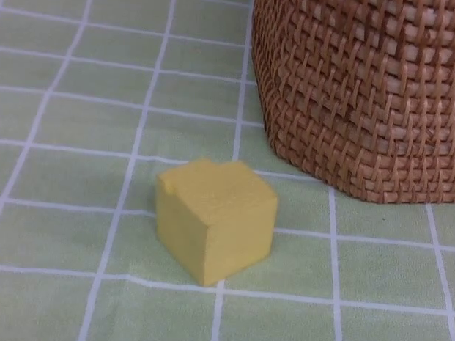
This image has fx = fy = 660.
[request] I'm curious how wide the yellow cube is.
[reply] 0.050 metres.
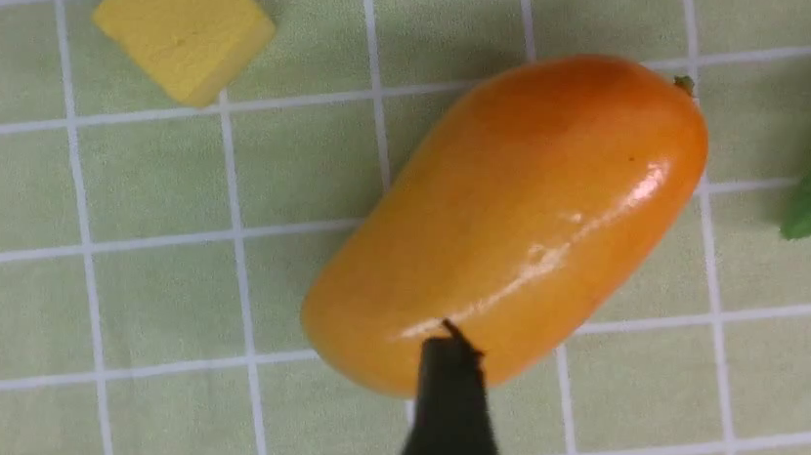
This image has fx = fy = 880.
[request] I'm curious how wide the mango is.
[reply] 0.063 metres.
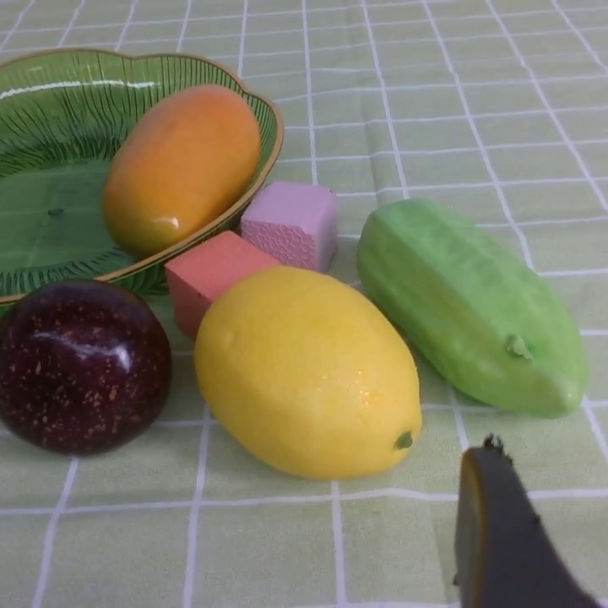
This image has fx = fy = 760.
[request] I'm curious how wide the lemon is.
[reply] 0.088 metres.
